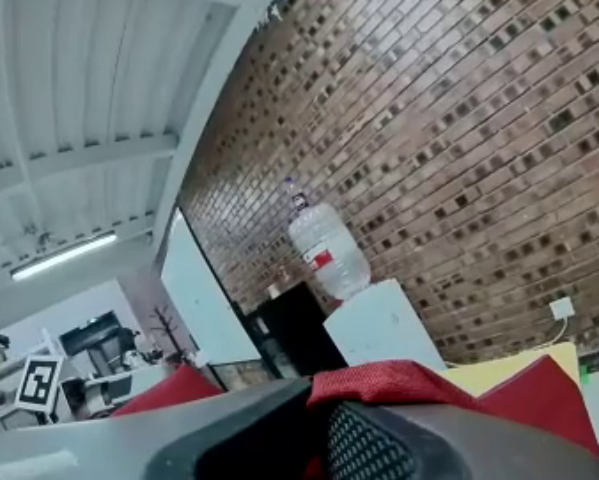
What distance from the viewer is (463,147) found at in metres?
0.92

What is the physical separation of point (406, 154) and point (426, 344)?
2.861 ft

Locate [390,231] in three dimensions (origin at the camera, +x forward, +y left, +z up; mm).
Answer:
(1255, -442, 45)

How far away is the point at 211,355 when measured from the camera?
190.6cm

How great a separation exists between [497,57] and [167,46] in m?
2.02

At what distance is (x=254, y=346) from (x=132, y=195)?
2.68m

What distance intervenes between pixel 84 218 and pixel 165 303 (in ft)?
5.37

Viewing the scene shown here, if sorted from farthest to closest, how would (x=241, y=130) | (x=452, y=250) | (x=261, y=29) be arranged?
(x=241, y=130) > (x=261, y=29) > (x=452, y=250)

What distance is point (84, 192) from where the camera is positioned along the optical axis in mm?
2346

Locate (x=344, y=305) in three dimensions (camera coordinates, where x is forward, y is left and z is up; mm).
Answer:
(1188, -205, -300)

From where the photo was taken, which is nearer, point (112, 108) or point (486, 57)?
point (486, 57)

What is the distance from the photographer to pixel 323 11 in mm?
1085

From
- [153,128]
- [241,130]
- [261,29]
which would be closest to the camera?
[261,29]

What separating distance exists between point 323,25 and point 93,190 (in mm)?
2661

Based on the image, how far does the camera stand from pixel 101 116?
1.77 meters

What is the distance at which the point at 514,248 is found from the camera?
0.89m

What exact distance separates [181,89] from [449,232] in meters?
2.30

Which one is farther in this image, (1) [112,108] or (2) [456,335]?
(1) [112,108]

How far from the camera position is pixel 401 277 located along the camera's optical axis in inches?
50.88

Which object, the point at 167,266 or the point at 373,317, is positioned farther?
the point at 167,266

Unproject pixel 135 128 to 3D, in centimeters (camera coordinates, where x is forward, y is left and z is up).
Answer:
(211.9, 146.9, 99.7)

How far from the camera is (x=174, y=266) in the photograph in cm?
173.2

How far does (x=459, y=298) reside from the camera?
43.61 inches
